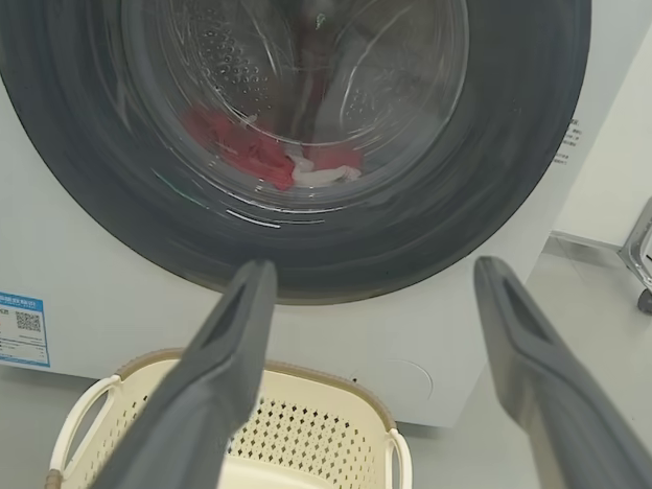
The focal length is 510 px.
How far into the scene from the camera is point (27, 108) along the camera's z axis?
40.4 centimetres

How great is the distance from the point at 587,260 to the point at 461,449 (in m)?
0.771

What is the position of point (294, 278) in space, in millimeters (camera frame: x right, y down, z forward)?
(-27, 32, 482)

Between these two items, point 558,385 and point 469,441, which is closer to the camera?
point 558,385

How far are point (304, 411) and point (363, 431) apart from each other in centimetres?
6.7

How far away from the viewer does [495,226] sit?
0.443 metres

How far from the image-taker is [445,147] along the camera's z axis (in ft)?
1.428

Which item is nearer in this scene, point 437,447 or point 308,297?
point 308,297

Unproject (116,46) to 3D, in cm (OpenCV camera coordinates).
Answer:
(-16.5, -15.7, 41.1)

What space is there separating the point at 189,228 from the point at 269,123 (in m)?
0.123

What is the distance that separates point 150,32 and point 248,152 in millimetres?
135

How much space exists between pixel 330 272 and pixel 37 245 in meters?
0.289

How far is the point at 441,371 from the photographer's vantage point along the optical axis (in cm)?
60.1

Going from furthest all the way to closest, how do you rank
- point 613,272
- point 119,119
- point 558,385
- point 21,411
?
point 613,272
point 21,411
point 119,119
point 558,385

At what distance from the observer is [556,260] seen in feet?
3.918

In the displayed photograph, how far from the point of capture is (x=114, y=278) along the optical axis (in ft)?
1.752

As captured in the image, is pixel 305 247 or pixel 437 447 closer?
pixel 305 247

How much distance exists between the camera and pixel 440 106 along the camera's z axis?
1.425 feet

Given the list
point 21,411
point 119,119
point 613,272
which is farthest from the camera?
point 613,272

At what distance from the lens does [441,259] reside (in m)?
0.465

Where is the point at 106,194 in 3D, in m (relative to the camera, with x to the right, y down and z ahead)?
(-0.187, -0.043, 0.454)

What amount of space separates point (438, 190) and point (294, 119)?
0.510 feet

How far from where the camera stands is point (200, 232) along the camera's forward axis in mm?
470
